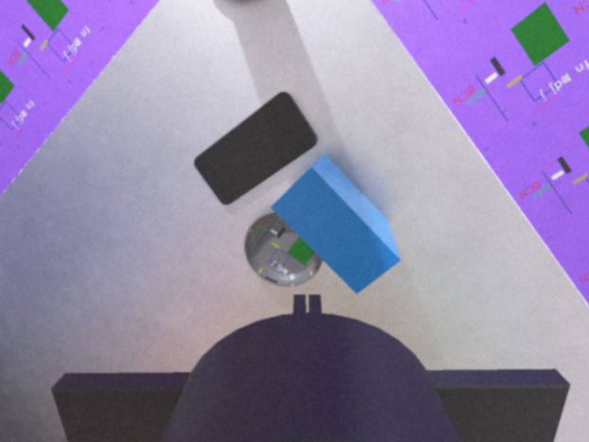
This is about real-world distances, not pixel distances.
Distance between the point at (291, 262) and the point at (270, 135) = 6.7 inches
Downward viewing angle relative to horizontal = 70 degrees
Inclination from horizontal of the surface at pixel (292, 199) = 0 degrees
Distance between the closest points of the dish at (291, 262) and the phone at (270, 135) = 1.4 inches
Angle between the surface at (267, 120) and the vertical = 90 degrees
